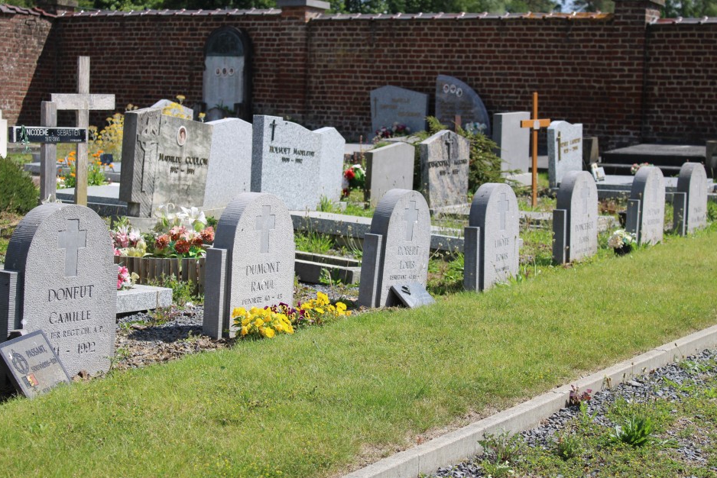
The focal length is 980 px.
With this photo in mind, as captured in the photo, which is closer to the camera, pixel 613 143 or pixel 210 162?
pixel 210 162

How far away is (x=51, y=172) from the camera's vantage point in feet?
32.3

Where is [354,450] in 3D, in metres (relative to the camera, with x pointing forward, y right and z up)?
(4.50, -0.02, -0.98)

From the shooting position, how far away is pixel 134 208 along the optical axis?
10235mm

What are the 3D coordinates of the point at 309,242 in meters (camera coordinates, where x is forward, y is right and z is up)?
(10.15, -0.50, -0.04)

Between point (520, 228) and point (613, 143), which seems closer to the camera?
point (520, 228)

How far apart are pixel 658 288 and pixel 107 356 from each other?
4.79 meters

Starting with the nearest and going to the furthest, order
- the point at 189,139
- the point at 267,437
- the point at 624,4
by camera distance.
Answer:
1. the point at 267,437
2. the point at 189,139
3. the point at 624,4

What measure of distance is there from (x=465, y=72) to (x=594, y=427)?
1784 centimetres

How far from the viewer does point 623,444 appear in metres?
5.03

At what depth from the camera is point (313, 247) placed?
10.1 meters

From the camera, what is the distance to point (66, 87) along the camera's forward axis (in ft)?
85.9

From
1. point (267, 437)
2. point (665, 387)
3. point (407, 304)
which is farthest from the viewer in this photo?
point (407, 304)

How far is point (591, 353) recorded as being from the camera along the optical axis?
20.7 feet

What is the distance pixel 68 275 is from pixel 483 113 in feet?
56.2

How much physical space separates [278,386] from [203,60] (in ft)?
66.3

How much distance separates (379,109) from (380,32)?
74.3 inches

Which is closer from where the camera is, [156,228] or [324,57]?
[156,228]

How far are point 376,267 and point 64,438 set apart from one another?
3714 mm

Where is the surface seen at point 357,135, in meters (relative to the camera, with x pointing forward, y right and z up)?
(23.60, -0.03, 2.50)

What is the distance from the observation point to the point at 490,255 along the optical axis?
28.2 feet

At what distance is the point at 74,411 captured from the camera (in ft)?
15.9

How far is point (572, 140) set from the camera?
15680 millimetres
